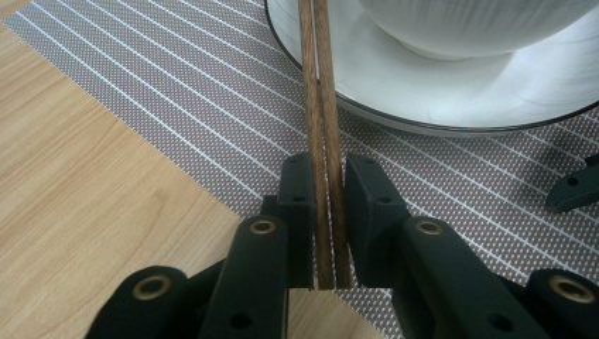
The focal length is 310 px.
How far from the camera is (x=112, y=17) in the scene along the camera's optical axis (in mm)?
210

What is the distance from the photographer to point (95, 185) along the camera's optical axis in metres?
0.151

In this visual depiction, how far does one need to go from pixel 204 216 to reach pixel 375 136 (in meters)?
0.090

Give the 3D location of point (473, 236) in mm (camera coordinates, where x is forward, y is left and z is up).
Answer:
(126, -72, -28)

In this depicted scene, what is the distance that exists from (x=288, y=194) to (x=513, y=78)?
0.138m

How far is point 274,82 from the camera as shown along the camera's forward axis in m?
0.171

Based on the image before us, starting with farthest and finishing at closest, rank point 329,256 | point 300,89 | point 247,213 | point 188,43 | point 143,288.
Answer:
point 188,43 > point 300,89 > point 247,213 > point 329,256 > point 143,288

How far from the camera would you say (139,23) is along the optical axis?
0.204 m

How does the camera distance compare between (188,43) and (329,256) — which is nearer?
(329,256)

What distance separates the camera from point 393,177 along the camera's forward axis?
5.54 inches

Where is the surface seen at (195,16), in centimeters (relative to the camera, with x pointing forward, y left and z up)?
(20.3, 6.9, 10.2)

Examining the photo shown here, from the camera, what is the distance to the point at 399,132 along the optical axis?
0.151 meters

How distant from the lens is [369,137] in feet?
0.494

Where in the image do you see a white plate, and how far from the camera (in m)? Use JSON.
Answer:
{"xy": [396, 92], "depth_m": 0.152}

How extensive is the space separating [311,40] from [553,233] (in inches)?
4.93

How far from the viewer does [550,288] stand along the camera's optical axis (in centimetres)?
5.6

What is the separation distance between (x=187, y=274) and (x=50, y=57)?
177 millimetres

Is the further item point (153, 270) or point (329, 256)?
point (329, 256)
